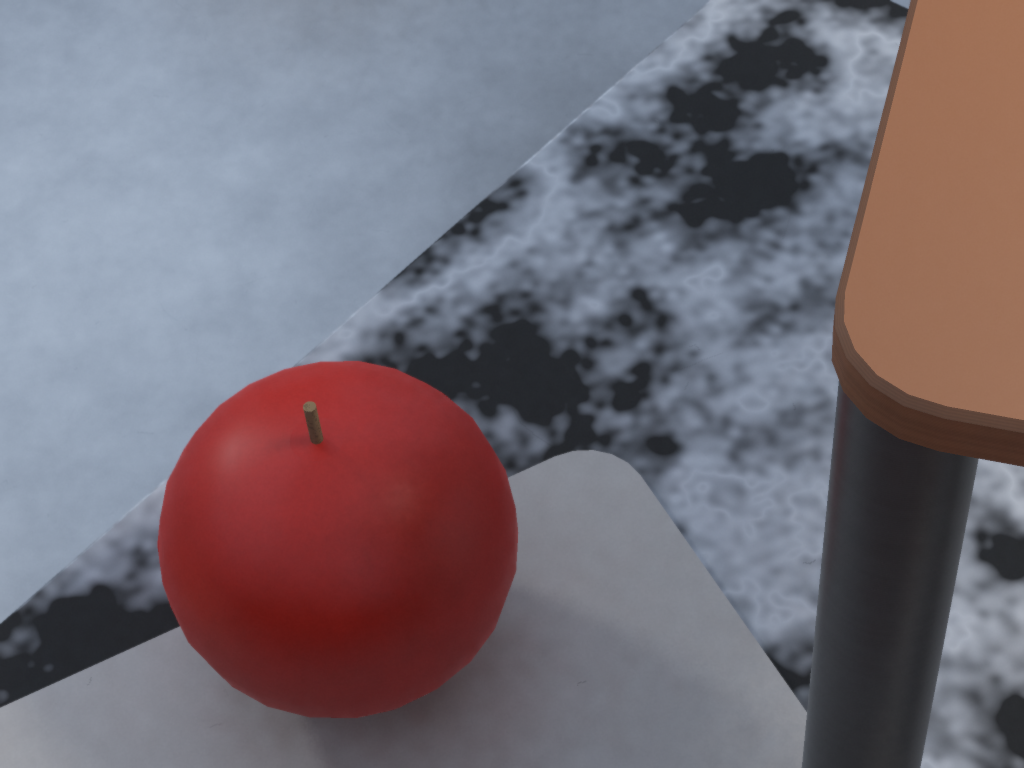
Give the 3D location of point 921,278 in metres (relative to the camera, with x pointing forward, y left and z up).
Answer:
(0.240, -0.048, 0.012)

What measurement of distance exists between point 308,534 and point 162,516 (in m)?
0.04

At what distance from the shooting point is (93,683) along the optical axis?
17.55 inches

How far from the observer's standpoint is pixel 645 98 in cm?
55.1

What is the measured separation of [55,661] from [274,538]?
0.09 metres

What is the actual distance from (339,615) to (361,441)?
3.4 centimetres

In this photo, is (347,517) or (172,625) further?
(172,625)

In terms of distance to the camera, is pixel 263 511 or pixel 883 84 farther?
pixel 883 84

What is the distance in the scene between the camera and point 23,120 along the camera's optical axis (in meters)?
1.74

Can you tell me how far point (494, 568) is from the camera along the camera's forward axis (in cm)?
40.7

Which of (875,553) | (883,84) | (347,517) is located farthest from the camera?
(883,84)

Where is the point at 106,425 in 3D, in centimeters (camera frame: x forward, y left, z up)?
(153.1, 30.0, -3.1)

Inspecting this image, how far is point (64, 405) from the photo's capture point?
1.55 metres

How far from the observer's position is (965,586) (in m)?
0.45

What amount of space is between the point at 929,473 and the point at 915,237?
0.03 metres

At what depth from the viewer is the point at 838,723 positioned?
31.4 cm

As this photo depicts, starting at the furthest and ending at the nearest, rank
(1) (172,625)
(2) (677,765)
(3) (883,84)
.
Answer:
1. (3) (883,84)
2. (1) (172,625)
3. (2) (677,765)

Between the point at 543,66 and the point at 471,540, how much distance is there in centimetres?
137.7

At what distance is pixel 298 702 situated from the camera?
1.328 ft

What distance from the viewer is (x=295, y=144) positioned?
1.70m

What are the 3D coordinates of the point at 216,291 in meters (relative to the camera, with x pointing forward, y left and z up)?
(1.608, 0.230, 0.072)

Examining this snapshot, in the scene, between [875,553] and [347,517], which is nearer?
[875,553]

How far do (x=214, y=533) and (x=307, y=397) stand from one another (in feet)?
0.11
